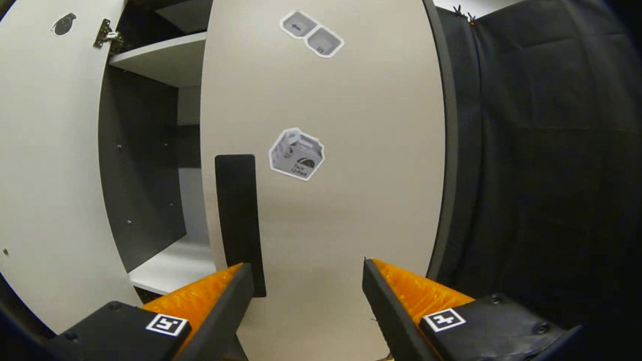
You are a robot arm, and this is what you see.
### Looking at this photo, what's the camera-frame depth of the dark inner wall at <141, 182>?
15.4 inches or so.

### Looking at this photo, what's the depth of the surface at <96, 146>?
10.0 inches or so.

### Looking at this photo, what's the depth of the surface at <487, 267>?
34.1 inches or so.

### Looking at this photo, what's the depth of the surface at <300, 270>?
9.9 inches or so.

